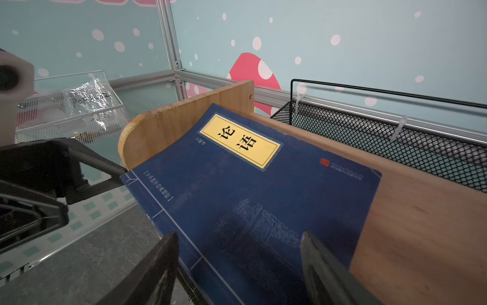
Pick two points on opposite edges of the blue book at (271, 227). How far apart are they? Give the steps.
Real span ≈ 18.8 cm
Endpoints: (131, 170), (351, 260)
Span in the image = √((351 − 131)² + (260 − 170)²) = 238 px
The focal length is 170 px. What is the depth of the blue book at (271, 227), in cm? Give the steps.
Depth = focal length × real span / span in the image = 170 × 18.8 / 238 = 13.4 cm
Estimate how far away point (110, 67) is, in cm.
55.4
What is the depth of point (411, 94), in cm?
25.2
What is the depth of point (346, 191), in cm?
12.7
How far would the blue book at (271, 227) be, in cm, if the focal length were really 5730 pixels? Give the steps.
Depth = focal length × real span / span in the image = 5730 × 18.8 / 238 = 452.6 cm
